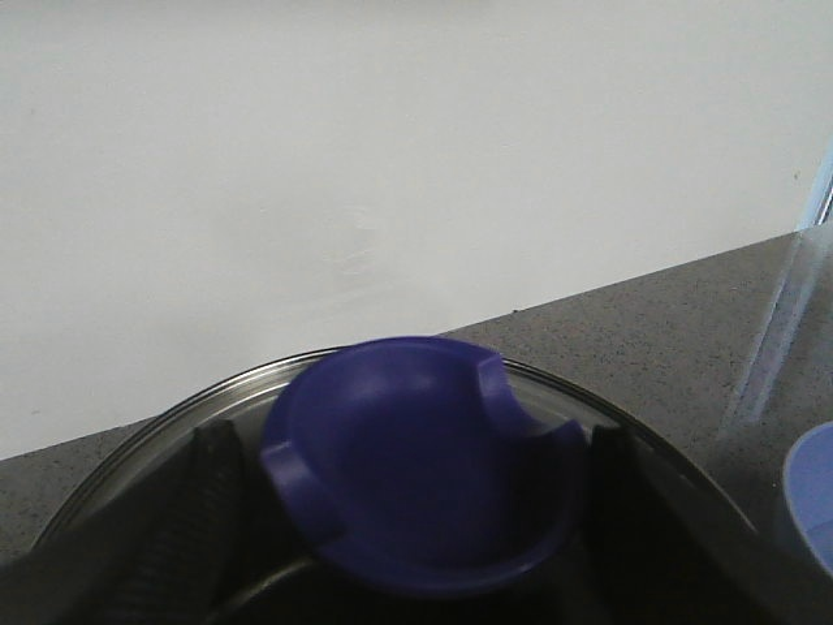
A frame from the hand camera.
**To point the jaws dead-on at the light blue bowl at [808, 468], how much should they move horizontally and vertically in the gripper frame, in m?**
You'd move 0.19 meters right and 0.12 meters down.

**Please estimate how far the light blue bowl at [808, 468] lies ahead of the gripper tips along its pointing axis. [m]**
0.16 meters in the pointing direction.

